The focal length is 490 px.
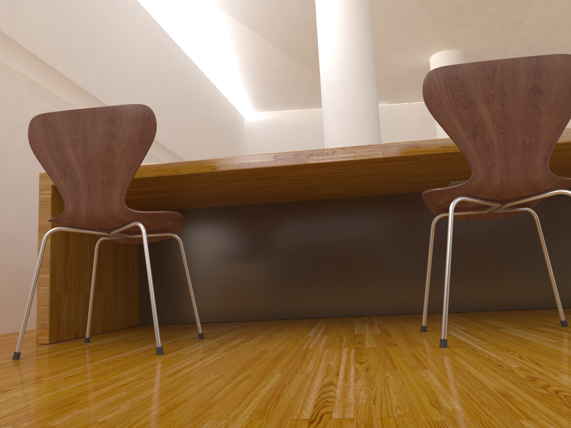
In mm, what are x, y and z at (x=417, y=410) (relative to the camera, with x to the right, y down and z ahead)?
(166, 247, 621)

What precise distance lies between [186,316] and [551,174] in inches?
68.2

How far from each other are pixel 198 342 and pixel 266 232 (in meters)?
0.92

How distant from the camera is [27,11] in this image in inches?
104

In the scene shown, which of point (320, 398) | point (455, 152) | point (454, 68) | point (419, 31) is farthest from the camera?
point (419, 31)

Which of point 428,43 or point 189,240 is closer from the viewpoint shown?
point 189,240

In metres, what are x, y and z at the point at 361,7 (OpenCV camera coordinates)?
(0.57, -1.55, 3.71)

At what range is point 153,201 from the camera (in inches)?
86.6

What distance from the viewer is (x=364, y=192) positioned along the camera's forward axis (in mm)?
2244

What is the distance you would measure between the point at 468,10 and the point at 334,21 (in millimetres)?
2506

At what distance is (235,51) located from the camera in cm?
613

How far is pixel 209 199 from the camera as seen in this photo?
7.27 feet

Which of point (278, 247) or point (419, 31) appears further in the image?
point (419, 31)

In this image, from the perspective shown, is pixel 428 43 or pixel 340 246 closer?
pixel 340 246

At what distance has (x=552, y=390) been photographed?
690mm

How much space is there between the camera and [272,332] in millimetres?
1734

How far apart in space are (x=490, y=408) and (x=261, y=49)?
5957 millimetres

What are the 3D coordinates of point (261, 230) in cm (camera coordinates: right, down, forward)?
(-11, 8, 239)

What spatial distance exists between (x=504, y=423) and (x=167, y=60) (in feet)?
15.5

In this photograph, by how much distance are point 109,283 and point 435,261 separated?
145cm

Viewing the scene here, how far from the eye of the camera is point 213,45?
5.96 metres

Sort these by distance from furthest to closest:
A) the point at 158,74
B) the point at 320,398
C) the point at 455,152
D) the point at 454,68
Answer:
the point at 158,74 → the point at 455,152 → the point at 454,68 → the point at 320,398

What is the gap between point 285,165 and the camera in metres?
1.67
